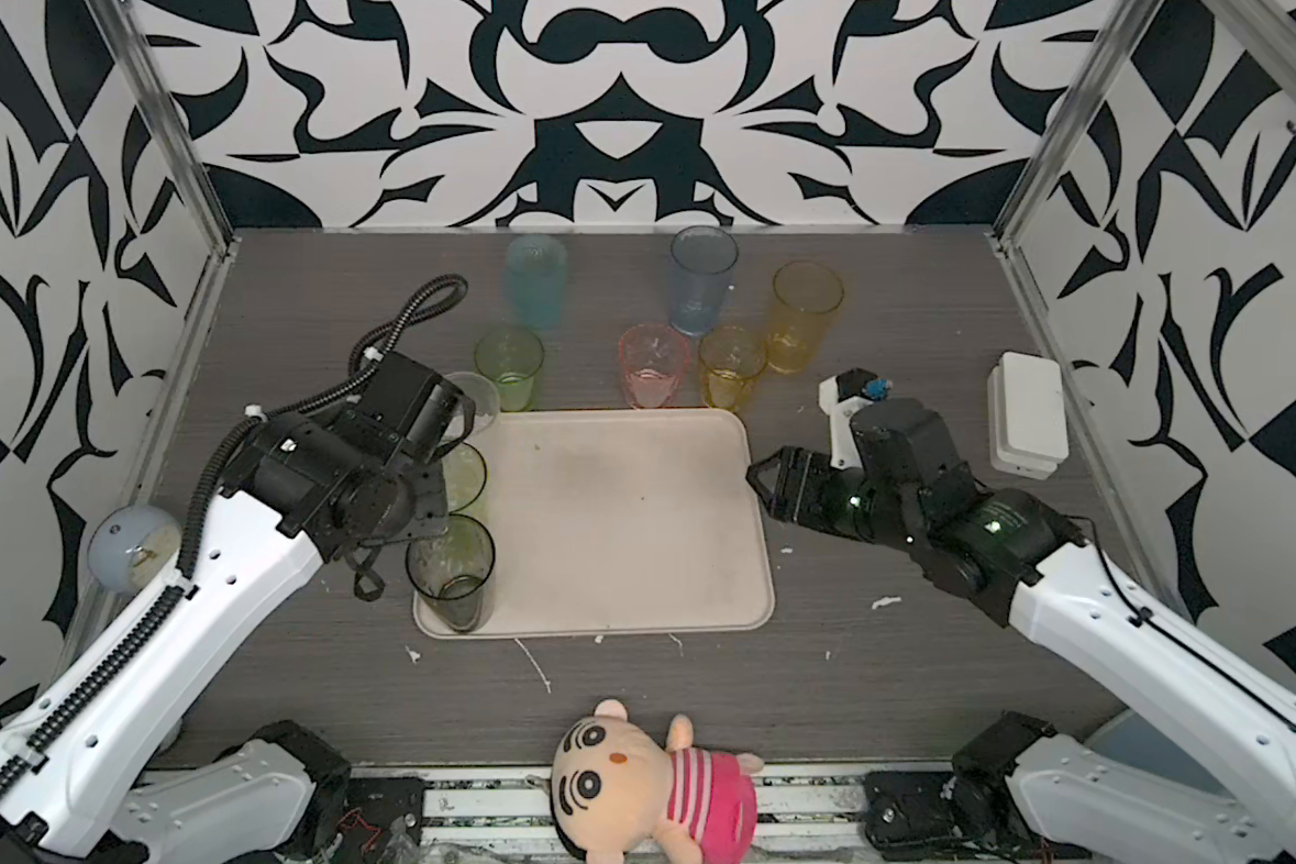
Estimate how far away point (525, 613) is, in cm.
87.7
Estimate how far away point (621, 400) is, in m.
1.05
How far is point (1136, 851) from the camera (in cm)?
55.4
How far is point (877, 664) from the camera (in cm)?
85.3
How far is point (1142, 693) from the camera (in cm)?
49.0
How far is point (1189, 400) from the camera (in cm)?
92.3
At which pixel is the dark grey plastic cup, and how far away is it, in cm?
(452, 572), 87.5 cm
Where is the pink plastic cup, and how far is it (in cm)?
(653, 358), 98.7 cm
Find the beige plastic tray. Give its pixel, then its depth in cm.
(606, 524), 94.8 cm
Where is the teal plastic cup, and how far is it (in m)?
(535, 262), 1.101 m
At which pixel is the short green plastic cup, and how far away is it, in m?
(511, 358), 1.046 m
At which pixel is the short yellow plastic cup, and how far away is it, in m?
(733, 357), 1.041 m
